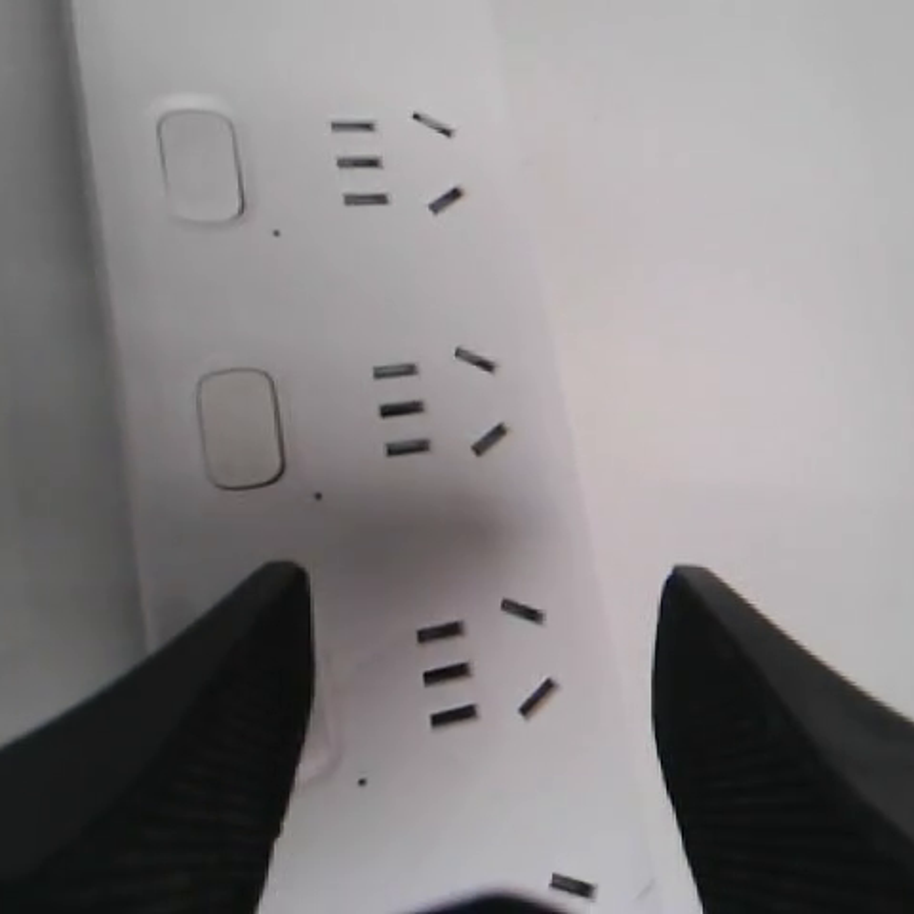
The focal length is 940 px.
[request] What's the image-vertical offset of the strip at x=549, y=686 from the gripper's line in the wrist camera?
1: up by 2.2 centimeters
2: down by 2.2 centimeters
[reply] 2
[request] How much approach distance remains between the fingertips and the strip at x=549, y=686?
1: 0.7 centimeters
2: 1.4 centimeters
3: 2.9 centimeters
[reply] 3
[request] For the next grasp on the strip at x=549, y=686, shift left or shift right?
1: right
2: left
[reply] 1
